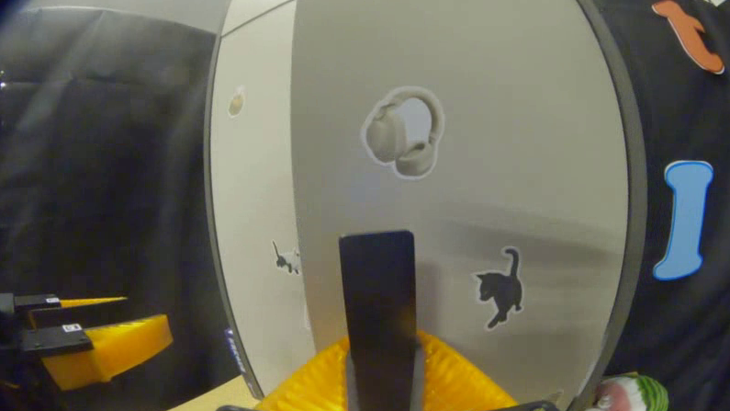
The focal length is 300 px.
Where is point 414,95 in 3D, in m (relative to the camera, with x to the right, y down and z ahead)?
(0.028, -0.073, 0.159)

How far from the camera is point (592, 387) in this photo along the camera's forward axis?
0.148m

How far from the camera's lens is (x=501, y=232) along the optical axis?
162 millimetres

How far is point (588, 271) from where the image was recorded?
0.157 m

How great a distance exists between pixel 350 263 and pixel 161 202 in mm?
631

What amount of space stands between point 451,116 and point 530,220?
0.086m

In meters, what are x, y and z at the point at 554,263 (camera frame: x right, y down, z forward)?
(0.122, 0.042, 0.160)

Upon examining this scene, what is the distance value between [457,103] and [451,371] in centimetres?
16.1

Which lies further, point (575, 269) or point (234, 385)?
point (234, 385)

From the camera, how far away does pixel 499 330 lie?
16.5 cm

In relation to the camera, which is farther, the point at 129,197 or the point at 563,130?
the point at 129,197

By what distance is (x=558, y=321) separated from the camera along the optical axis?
16.1 cm

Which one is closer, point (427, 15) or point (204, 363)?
point (427, 15)

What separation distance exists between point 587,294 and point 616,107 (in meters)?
0.157

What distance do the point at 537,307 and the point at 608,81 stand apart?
0.644 feet

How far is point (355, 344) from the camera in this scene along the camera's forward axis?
123mm

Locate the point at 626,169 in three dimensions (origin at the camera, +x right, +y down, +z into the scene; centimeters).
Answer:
(18.2, -3.1, 14.6)

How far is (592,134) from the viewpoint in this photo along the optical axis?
0.151m

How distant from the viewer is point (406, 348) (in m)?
0.123

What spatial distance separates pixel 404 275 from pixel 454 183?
70mm

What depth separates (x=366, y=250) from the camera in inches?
4.91
